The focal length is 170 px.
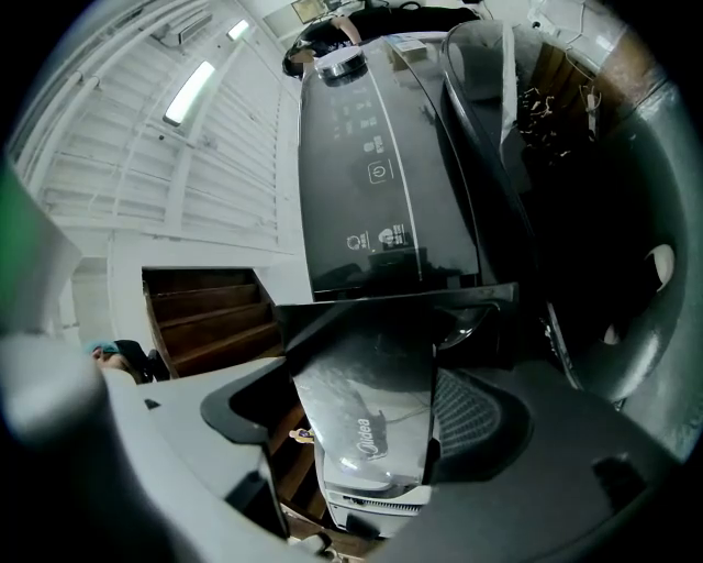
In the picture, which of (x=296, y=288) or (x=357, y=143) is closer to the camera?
(x=357, y=143)

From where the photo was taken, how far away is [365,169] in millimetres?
115

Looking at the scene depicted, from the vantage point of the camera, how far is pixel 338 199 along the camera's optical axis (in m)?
0.12

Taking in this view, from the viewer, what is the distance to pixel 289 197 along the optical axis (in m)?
2.81

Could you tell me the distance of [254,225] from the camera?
2.14 metres

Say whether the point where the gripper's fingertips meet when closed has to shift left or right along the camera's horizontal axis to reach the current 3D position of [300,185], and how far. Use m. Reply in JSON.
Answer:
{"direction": "left", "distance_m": 0.043}

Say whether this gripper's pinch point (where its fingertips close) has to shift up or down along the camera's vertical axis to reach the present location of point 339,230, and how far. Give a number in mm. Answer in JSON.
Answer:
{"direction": "up", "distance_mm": 93}

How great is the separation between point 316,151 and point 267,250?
2250 mm

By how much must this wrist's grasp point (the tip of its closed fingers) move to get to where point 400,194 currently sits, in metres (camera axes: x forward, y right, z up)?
(0.002, 0.039, 0.115)

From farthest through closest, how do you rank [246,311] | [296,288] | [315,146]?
[296,288], [246,311], [315,146]

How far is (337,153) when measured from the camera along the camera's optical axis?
12.0 cm

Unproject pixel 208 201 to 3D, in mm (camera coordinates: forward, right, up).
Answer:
(1437, -1696, 914)

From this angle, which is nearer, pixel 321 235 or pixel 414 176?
pixel 414 176

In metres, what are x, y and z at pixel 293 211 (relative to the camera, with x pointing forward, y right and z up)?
(2.921, -1.171, 1.318)

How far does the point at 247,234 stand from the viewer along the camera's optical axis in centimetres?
202.2

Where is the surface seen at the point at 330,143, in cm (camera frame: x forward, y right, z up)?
(12.2, -2.3, 12.2)

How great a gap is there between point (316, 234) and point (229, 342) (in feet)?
4.97

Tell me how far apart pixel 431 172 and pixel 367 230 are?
6.3 centimetres

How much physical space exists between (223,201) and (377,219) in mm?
2447

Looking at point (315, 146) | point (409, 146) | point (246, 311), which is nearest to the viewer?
point (409, 146)

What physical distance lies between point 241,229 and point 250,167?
3.591ft

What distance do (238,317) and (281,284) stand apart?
0.63m

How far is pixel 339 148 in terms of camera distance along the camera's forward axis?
0.392ft

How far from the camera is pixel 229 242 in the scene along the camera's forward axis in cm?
149.2

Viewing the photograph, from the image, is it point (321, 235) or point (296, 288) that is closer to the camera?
point (321, 235)

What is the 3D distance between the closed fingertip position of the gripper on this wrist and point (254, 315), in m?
1.85

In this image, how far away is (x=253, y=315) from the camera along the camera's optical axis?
1.57 metres
